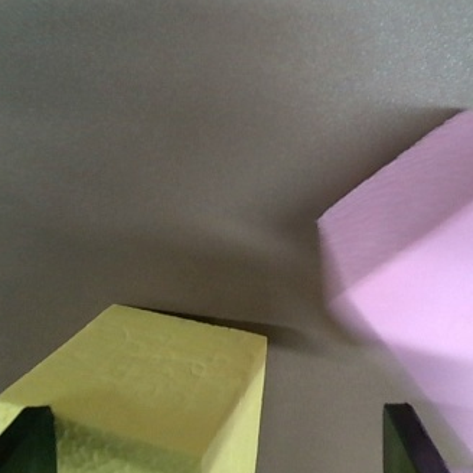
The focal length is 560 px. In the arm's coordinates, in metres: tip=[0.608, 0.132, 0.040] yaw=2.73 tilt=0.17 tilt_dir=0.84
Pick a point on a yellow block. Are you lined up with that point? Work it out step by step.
Yellow block: pixel (153, 394)
Where the gripper would land: (220, 411)
Error right in the picture ≈ -0.017 m
Error up in the picture ≈ 0.010 m
Picture right, in the arm's axes = (cos(yaw), sin(yaw)) = (cos(2.73), sin(2.73)) = (-0.916, 0.400)
Picture up, in the arm's axes = (-sin(yaw), cos(yaw)) = (-0.400, -0.916)
Move = error right * picture right + error up * picture up = -0.017 * (-0.916, 0.400) + 0.010 * (-0.400, -0.916) = (0.012, -0.016) m
New position = tip + move = (0.608, 0.132) + (0.012, -0.016) = (0.620, 0.116) m
Distance to move = sqrt(0.012^2 + (-0.016)^2) = 0.02000 m
Lined up (within 0.02 m)? 0.02000 >= 0.02, so no
